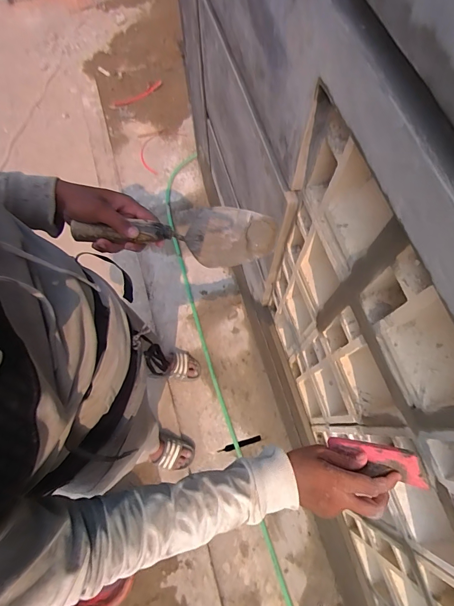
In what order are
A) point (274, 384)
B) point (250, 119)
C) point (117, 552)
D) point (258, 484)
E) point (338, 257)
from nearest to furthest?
point (117, 552) → point (258, 484) → point (338, 257) → point (250, 119) → point (274, 384)

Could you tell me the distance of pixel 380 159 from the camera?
327mm

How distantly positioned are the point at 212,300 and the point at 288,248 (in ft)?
3.285

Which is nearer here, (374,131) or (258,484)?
(374,131)

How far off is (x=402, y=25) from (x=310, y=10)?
0.186 metres

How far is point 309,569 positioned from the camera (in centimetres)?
127.7

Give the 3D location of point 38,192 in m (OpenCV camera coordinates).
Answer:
(-0.262, -0.154, 0.465)

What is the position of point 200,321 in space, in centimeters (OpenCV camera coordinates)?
(-13.4, 9.3, 167.0)

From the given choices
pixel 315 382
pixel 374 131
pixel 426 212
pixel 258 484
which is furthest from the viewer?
pixel 315 382

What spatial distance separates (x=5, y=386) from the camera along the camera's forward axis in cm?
26.0

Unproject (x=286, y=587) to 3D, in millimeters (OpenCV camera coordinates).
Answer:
(225, 1078, 1269)

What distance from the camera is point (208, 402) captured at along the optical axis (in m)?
1.541

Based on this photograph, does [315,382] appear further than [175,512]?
Yes

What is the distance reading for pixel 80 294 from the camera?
15.09 inches

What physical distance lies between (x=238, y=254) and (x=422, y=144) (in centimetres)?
27.8

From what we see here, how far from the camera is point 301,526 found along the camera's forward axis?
131.8 centimetres

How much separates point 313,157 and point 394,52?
0.785 feet

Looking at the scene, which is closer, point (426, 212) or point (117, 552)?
point (426, 212)

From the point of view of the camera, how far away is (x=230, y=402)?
1544mm

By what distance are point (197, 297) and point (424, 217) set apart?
58.52 inches

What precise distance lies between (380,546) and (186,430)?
0.964m

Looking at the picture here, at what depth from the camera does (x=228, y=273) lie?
178.3 cm

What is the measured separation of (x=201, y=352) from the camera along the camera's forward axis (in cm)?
161.0
